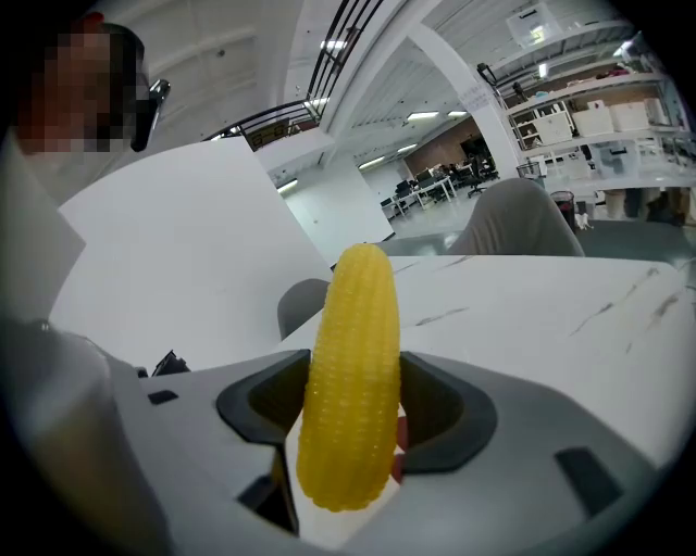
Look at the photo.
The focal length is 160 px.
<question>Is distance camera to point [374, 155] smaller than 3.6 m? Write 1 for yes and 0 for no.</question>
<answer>0</answer>
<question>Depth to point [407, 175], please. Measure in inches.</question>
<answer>201.4 in</answer>
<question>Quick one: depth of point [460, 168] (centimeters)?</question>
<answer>420.6 cm</answer>
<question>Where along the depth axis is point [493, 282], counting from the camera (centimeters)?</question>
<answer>21.8 cm</answer>
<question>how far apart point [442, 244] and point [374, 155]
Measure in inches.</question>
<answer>164.4 in</answer>
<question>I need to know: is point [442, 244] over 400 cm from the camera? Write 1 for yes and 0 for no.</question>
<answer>0</answer>
